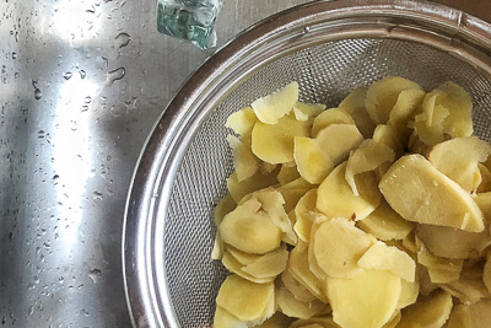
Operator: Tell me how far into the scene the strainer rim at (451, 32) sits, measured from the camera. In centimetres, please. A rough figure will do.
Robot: Somewhere near 42 cm.
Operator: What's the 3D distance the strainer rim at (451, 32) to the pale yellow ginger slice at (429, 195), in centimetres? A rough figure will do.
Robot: They're about 7 cm apart.
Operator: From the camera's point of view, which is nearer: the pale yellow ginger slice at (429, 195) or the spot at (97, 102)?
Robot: The pale yellow ginger slice at (429, 195) is nearer.
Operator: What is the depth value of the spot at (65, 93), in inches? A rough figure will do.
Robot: That's 18 in.
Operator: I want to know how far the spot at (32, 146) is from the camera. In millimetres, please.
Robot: 458 mm from the camera.
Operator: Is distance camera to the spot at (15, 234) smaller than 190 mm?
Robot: Nope
